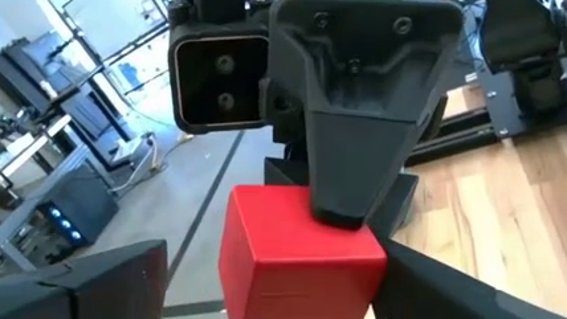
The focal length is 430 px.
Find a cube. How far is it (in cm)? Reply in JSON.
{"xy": [298, 270], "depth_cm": 9.0}
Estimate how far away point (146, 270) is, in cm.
9.0
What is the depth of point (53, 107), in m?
4.349
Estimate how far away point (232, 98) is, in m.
0.200
